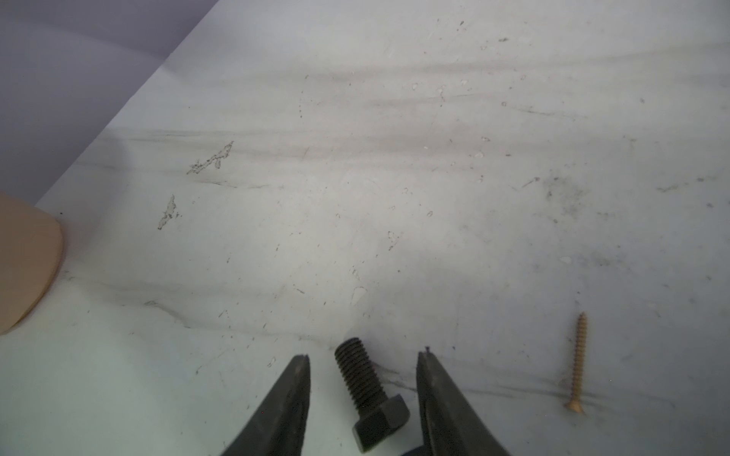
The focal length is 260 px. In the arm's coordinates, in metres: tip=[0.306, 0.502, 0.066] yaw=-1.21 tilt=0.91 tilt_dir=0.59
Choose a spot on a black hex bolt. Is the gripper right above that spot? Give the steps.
Black hex bolt: at (383, 414)
Going straight down, the gripper lands at: (382, 358)
Error right in the image ≈ 0.004 m
Error up in the image ≈ -0.019 m
Image right, in the arm's axes = (cos(yaw), sin(yaw)) = (cos(-1.21), sin(-1.21)) = (0.353, -0.936)
Image up, in the arm's axes = (-sin(yaw), cos(yaw)) = (0.936, 0.353)
Move = error right * image right + error up * image up = 0.004 * (0.353, -0.936) + (-0.019) * (0.936, 0.353) = (-0.016, -0.010) m
New position = tip + move = (0.306, 0.502) + (-0.016, -0.010) = (0.290, 0.492) m
Length of the move = sqrt((-0.016)^2 + (-0.010)^2) = 0.019 m
Lined up (within 0.02 m)? 0.019 < 0.02, so yes
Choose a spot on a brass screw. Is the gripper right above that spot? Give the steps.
Brass screw: at (574, 406)
Going straight down, the gripper lands at: (382, 358)
Error right in the image ≈ 0.080 m
Error up in the image ≈ -0.016 m
Image right, in the arm's axes = (cos(yaw), sin(yaw)) = (cos(-1.21), sin(-1.21)) = (0.353, -0.936)
Image up, in the arm's axes = (-sin(yaw), cos(yaw)) = (0.936, 0.353)
Move = error right * image right + error up * image up = 0.080 * (0.353, -0.936) + (-0.016) * (0.936, 0.353) = (0.013, -0.081) m
New position = tip + move = (0.306, 0.502) + (0.013, -0.081) = (0.319, 0.421) m
Length of the move = sqrt(0.013^2 + (-0.081)^2) = 0.082 m
Lined up (within 0.02 m)? 0.082 >= 0.02, so no
